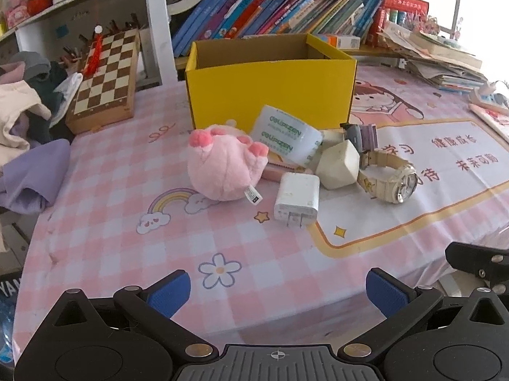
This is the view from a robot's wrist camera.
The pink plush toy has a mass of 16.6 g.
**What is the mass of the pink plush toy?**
16.6 g

**Could a parallel gripper set to 10 cm close around the white plug charger seen at (297, 200)? Reply YES or NO.**
YES

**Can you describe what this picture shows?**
An open gripper faces a table with a pink gingham cloth, where a plush toy, a charger, a wristwatch and other small items sit in front of a yellow box, with a row of books behind.

**Straight-line distance, the chessboard box seen at (105, 83) to the thing seen at (362, 136)?**
around 49.8 cm

**open gripper how much for the pink plush toy seen at (224, 166)?**
around 7.7 cm

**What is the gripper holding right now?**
The gripper isn't holding anything; its jaws are open and empty.

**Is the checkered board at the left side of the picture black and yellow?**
No, the checkered board has brown and white squares.

